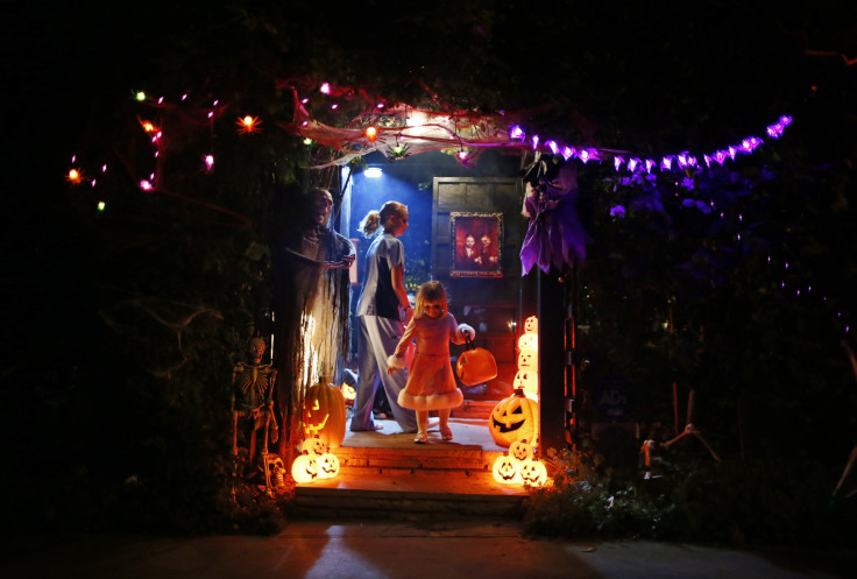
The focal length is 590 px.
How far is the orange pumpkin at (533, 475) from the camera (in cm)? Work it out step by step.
Endpoints: (519, 473), (547, 473)
Real span: about 29.6 cm
Apparent span = 547 - 519 = 28 px
Depth = focal length * real span / apparent span = 590 * 29.6 / 28 = 623.7 cm
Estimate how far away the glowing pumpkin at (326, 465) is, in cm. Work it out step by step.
Endpoints: (327, 452), (327, 479)
Real span: about 28.3 cm
Apparent span = 479 - 452 = 27 px
Depth = focal length * real span / apparent span = 590 * 28.3 / 27 = 618.4 cm
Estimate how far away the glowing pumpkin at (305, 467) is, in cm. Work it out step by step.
Endpoints: (303, 454), (303, 484)
Real span: about 31.2 cm
Apparent span = 484 - 454 = 30 px
Depth = focal length * real span / apparent span = 590 * 31.2 / 30 = 613.6 cm
